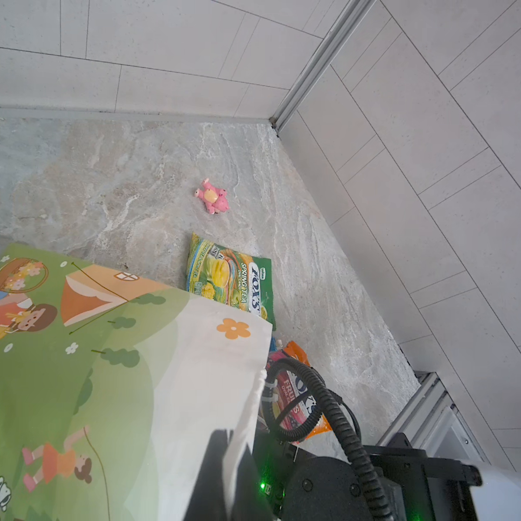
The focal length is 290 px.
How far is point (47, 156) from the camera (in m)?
0.441
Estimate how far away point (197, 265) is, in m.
0.472
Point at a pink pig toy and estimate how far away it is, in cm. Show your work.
Position in the image: (212, 196)
Edges: (202, 183), (224, 211)
Apparent size = sqrt((224 - 202)^2 + (211 - 183)^2) = 36 px
Actual size ≈ 6.4 cm
Depth = focal length * actual size / apparent size = 290 * 6.4 / 36 = 51.6 cm
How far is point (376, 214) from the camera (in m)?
0.692
